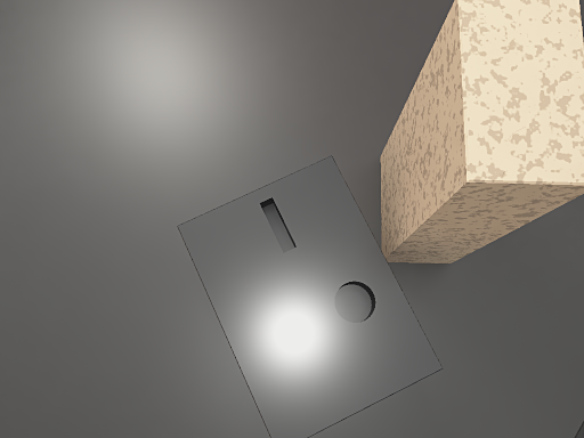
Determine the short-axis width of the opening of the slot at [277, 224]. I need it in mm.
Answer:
8 mm
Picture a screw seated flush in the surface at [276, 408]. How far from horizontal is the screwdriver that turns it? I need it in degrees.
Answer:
90 degrees
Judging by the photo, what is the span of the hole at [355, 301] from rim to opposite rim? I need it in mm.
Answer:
23 mm
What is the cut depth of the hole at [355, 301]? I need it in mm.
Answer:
16 mm
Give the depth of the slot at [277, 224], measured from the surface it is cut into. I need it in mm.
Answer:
13 mm
